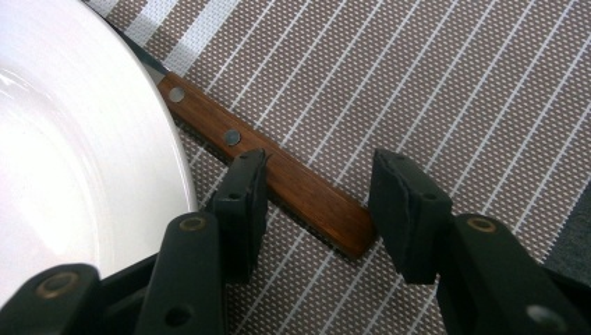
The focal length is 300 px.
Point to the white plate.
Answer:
[75, 152]

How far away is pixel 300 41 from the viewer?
4.82 inches

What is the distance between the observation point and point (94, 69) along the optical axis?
8.7cm

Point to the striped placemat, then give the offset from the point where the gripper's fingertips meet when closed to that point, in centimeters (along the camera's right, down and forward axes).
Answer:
(453, 90), offset (5.3, -3.7, 0.5)

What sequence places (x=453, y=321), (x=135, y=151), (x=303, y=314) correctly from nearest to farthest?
(x=453, y=321) < (x=135, y=151) < (x=303, y=314)

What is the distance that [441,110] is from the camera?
117 mm

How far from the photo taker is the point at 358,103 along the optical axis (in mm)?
119

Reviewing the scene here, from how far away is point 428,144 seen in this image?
0.381 ft

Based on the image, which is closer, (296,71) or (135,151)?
(135,151)

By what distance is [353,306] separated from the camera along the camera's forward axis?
0.11 m

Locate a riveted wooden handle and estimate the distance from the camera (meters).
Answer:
[209,122], 0.117 meters

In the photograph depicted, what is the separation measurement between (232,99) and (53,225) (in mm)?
83

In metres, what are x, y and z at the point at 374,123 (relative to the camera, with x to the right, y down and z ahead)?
(0.031, -0.017, 0.118)

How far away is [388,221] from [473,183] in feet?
0.17

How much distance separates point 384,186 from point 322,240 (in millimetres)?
39

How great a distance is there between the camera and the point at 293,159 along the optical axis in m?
0.11

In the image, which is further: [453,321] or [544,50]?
[544,50]

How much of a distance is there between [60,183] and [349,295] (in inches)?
4.60

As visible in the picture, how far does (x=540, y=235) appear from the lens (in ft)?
0.36

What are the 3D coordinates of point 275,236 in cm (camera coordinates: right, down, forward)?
(-0.7, 2.6, 11.5)
